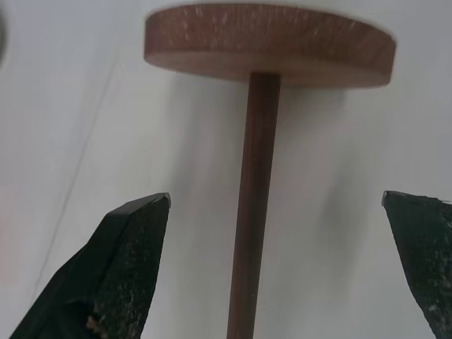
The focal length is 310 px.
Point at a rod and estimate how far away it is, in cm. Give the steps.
Pixel: (252, 221)
Edge pixels: (237, 216), (265, 218)
Size in the image = sqrt((265 - 237)^2 + (218 - 216)^2) = 28 px
Actual size: about 1.1 cm
Depth = focal length * actual size / size in the image = 310 * 1.1 / 28 = 12.2 cm
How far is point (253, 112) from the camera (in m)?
0.12
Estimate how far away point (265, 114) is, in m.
0.12
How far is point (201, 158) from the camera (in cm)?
17.1
